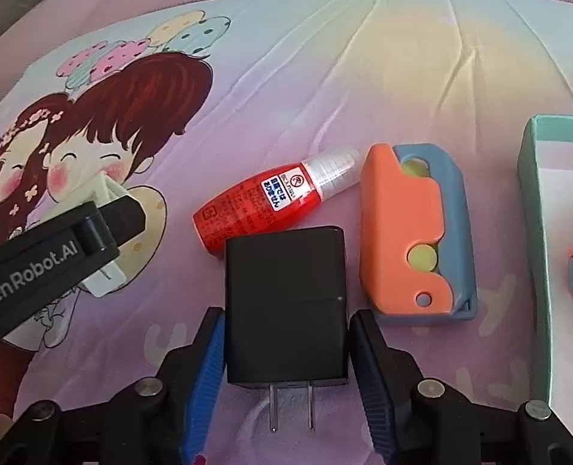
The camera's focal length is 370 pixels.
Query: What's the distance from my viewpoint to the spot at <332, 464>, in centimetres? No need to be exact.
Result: About 11 centimetres
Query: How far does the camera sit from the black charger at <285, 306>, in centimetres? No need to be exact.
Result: About 11 centimetres
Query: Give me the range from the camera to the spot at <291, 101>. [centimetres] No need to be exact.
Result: About 19 centimetres
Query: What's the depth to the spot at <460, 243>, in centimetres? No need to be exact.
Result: About 12 centimetres
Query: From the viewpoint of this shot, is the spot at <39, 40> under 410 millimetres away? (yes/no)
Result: No
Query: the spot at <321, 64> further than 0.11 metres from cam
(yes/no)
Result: Yes
